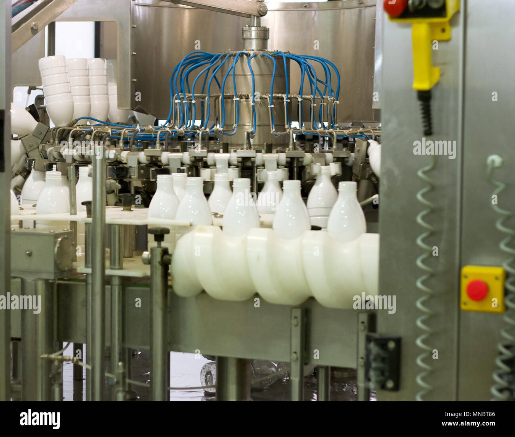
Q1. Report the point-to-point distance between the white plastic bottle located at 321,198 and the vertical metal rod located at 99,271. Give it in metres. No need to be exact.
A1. 0.5 m

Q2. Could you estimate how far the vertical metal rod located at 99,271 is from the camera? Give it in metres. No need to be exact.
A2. 1.9 m

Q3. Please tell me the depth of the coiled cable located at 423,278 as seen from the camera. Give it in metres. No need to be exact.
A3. 1.6 m

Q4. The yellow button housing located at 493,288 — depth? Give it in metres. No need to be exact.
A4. 1.6 m

